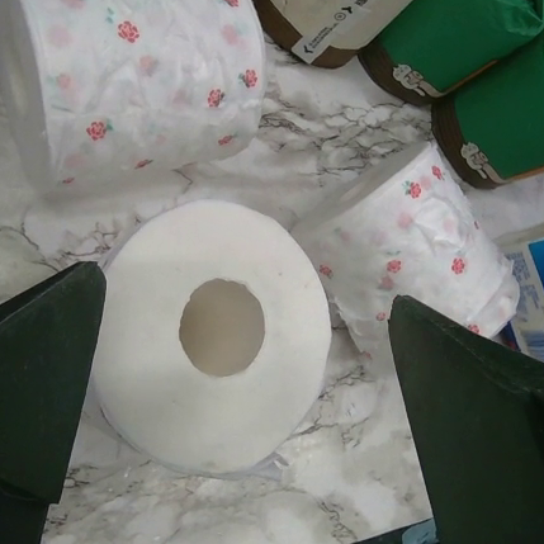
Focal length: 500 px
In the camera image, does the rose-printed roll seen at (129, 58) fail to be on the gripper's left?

No.

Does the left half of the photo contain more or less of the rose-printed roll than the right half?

More.

